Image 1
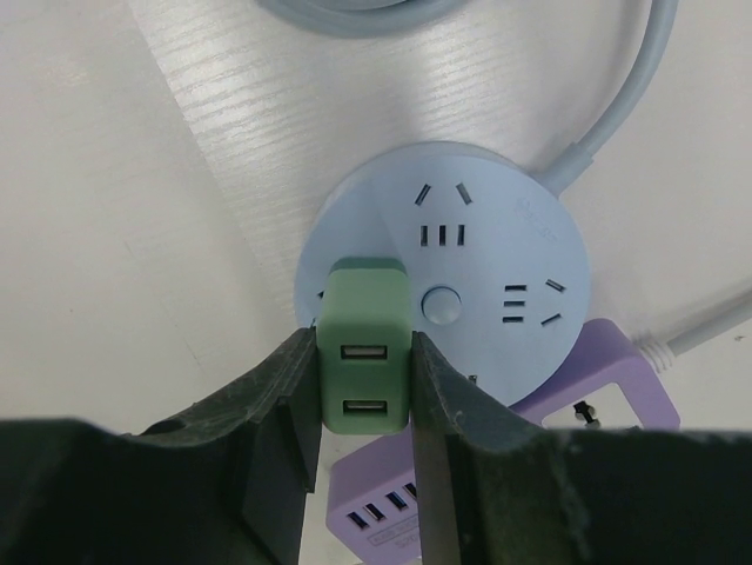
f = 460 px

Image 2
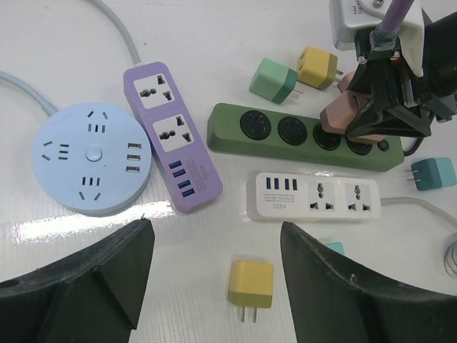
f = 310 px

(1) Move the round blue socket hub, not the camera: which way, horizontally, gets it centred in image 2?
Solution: right
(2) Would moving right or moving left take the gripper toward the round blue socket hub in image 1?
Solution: right
